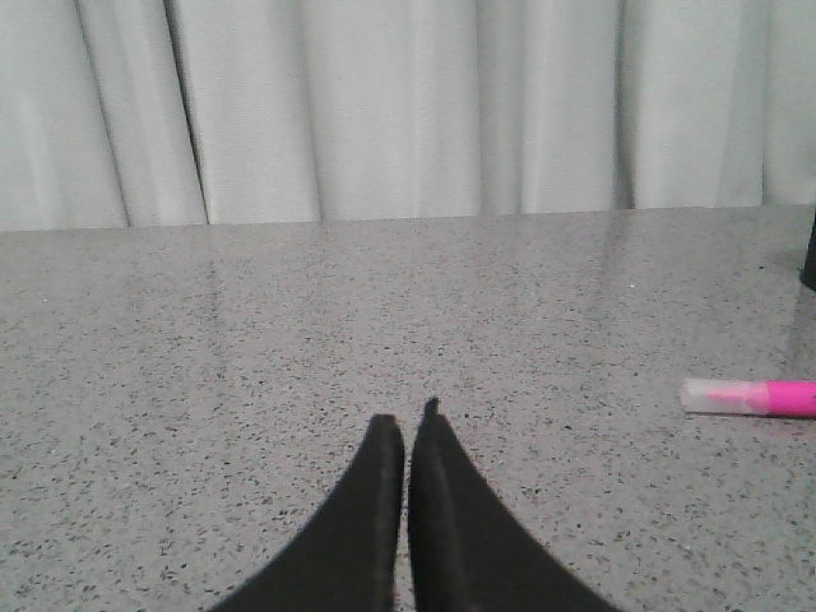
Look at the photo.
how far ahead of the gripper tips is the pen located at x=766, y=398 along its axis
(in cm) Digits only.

15.1

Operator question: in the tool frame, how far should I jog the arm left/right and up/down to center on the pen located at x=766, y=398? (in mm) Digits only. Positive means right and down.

[165, 79]

